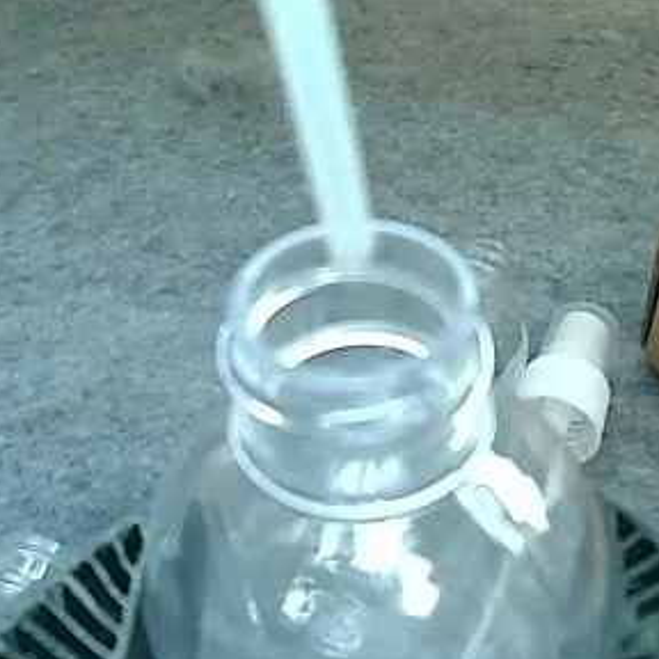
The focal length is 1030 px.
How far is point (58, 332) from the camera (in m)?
0.304
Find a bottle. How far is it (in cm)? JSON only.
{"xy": [378, 598], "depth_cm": 8.7}
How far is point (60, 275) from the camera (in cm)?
32.4
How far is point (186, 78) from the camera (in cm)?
41.0
